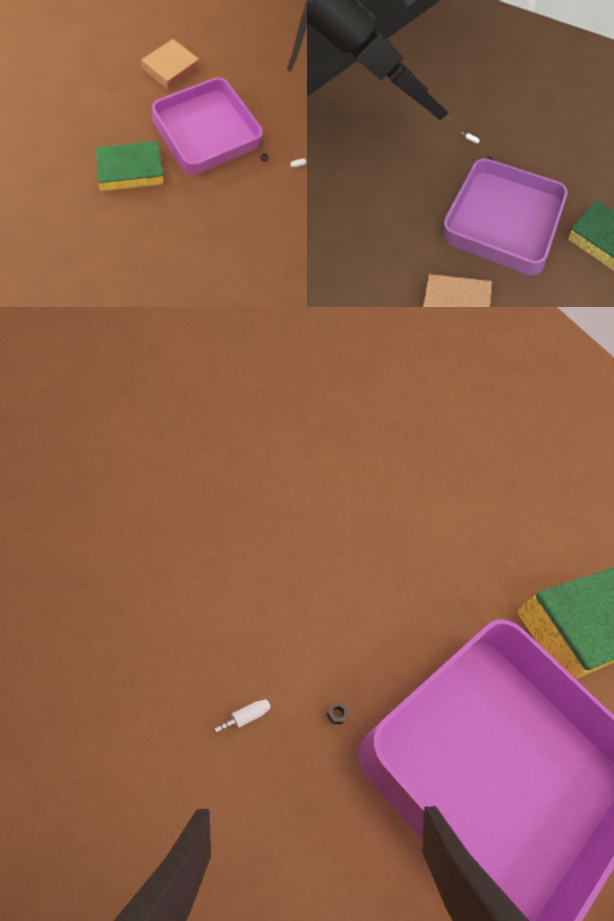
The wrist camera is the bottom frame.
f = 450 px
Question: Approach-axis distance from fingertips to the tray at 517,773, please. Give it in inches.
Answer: 6.1 in

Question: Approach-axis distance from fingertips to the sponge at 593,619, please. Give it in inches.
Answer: 8.1 in

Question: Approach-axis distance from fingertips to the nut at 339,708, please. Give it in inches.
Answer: 6.3 in

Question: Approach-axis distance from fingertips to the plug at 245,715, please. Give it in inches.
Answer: 5.5 in

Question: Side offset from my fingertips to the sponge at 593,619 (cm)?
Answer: right by 21.8 cm

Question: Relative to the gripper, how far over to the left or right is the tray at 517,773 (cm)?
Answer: right by 14.1 cm

